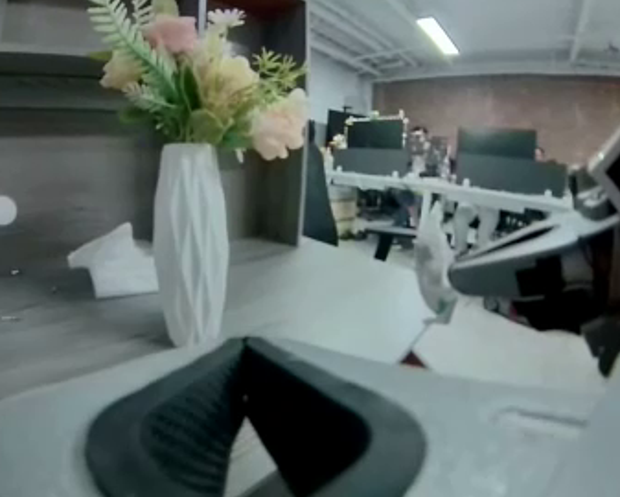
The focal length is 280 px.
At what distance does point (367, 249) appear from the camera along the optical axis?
2949mm

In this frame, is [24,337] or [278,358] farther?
[24,337]

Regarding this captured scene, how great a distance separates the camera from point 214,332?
282 mm

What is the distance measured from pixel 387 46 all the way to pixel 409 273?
14.737 feet

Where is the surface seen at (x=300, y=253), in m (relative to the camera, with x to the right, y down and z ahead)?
(-0.019, 0.010, 0.596)

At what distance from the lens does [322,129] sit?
156.08 inches

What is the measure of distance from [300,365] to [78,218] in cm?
47.7

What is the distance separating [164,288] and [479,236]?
9.335 feet

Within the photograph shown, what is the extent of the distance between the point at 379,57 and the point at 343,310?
4.975 m

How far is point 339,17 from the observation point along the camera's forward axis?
111.28 inches

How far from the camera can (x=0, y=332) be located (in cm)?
19.3

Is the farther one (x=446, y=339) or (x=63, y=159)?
(x=446, y=339)

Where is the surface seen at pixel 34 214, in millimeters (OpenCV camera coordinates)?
(-434, -39, 303)

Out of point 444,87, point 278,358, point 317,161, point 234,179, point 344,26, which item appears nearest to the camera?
point 278,358

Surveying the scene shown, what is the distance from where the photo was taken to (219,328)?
0.317 m

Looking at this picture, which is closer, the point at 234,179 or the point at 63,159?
the point at 63,159

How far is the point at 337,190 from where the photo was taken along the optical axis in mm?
3010

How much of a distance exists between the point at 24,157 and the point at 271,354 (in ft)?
1.584

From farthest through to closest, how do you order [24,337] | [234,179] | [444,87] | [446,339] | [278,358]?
[444,87] > [446,339] > [234,179] > [24,337] > [278,358]

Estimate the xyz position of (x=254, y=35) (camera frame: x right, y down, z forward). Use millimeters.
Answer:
(-103, -490, 523)

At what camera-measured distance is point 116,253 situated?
31.7 cm

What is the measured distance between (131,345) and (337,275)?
348mm

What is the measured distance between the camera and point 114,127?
367mm
